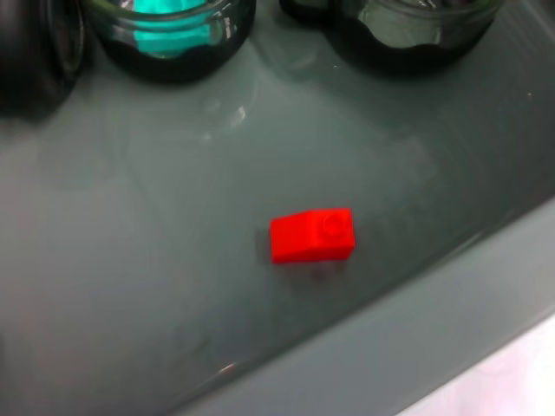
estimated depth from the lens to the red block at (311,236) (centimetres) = 20
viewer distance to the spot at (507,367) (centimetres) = 21
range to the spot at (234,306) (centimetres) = 21
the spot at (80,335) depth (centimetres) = 21
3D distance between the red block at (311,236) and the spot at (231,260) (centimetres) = 4
